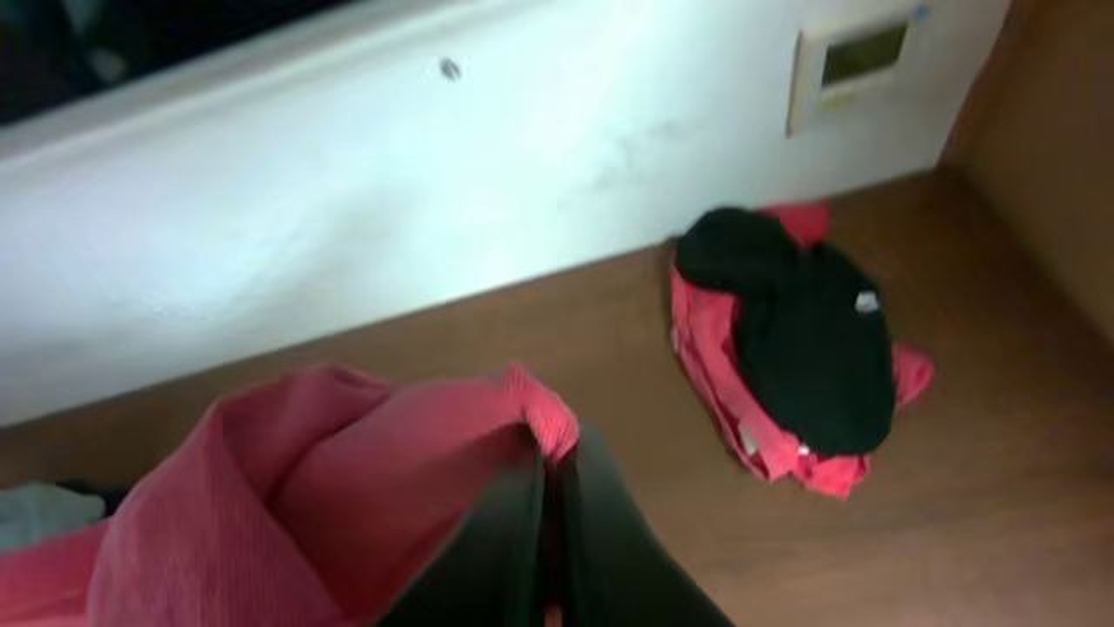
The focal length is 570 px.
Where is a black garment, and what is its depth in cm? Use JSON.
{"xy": [810, 333], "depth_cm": 59.5}
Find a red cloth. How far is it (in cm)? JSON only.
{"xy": [768, 450], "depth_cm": 56.2}
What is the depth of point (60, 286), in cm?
67.7
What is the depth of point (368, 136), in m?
0.581
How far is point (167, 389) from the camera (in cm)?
85.2
